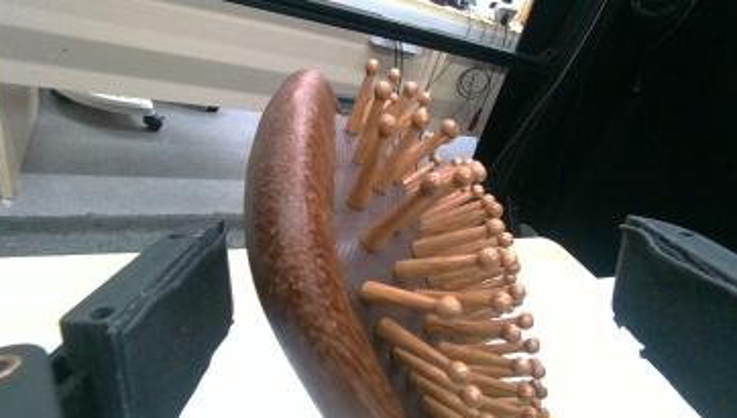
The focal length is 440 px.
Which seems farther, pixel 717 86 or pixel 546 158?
pixel 546 158

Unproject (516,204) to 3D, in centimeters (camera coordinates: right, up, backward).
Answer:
(48.7, 1.3, -144.6)

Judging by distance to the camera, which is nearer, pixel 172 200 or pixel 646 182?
pixel 646 182

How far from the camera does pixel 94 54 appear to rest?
1.084 meters

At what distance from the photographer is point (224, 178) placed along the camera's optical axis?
5.070 feet

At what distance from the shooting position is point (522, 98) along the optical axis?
50.80 inches

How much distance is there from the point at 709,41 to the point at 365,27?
861 mm

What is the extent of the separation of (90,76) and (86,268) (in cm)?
100.8

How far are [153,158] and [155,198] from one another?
0.245 metres

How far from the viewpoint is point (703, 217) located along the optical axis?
1.096 meters

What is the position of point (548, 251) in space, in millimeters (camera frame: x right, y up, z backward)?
(220, -52, -533)

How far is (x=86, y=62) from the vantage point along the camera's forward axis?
108.8 cm

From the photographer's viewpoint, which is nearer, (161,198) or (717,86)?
(717,86)

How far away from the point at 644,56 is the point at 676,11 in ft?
0.414

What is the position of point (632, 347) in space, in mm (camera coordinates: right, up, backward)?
(239, -126, -392)

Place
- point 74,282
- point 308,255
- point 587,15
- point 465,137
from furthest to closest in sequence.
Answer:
1. point 465,137
2. point 587,15
3. point 74,282
4. point 308,255

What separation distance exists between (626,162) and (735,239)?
13.83 inches

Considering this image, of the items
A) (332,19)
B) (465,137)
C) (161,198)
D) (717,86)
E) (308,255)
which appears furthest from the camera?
(465,137)

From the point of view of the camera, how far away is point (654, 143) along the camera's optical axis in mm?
1207

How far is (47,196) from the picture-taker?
121.5 cm

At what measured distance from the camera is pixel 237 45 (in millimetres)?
1193

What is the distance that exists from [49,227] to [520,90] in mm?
1322

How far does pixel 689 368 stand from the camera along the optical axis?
0.246 feet
